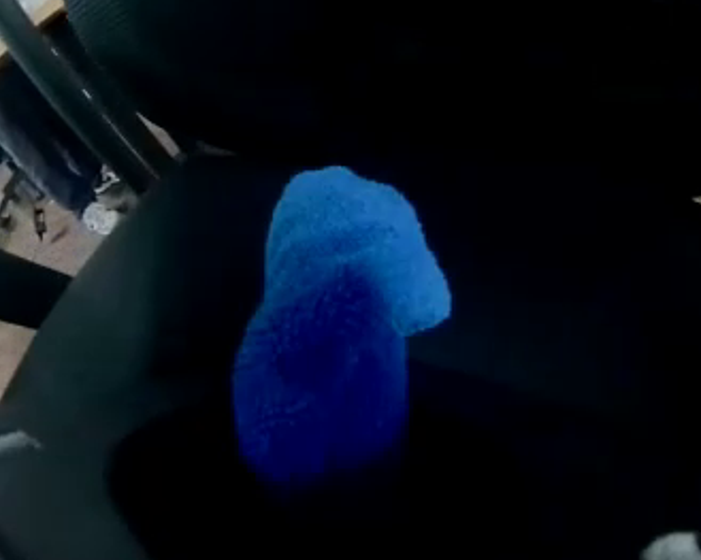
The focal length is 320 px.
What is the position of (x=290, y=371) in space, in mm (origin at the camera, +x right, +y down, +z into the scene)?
(-13, 21, 75)

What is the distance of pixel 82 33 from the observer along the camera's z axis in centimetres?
13.5

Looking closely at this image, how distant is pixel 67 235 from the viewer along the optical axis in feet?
4.028

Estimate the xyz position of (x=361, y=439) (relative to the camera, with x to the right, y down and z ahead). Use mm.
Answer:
(3, 39, 77)

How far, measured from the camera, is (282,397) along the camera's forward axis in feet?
0.244

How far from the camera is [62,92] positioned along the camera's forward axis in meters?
0.294

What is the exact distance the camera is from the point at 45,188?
93.0 centimetres

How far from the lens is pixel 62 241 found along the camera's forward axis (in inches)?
47.81

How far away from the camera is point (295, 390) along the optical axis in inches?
2.91

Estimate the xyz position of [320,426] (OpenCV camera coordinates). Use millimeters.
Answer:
(-7, 34, 75)

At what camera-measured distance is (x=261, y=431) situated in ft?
0.247

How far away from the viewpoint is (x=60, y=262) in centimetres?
115.7
